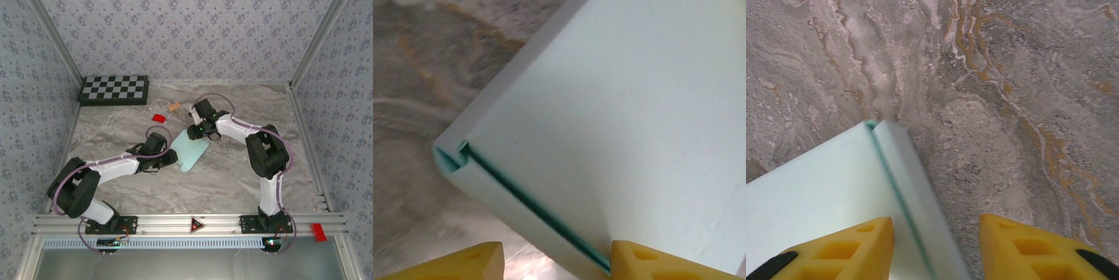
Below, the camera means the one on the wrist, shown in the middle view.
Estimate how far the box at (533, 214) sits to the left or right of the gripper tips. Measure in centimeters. left 0.7
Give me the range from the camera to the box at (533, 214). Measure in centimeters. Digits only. 8.8
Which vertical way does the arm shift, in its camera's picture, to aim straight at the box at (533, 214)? up
